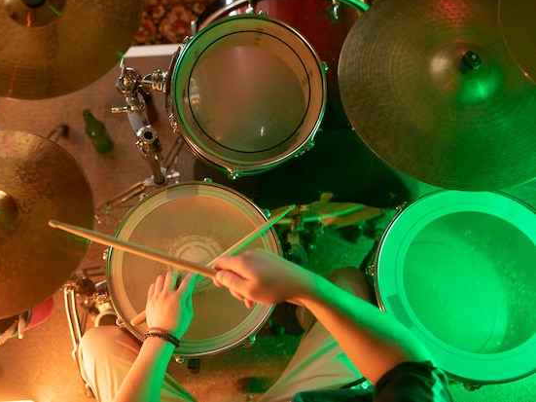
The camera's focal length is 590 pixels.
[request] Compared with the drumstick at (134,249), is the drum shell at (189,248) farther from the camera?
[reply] Yes
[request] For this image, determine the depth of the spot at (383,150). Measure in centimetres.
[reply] 124.2 centimetres
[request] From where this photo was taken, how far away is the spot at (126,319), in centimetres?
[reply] 126.8 centimetres
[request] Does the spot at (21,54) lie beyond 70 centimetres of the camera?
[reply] Yes
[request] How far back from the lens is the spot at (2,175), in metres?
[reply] 1.221 metres
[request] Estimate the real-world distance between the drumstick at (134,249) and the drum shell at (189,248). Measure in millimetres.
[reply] 226 millimetres
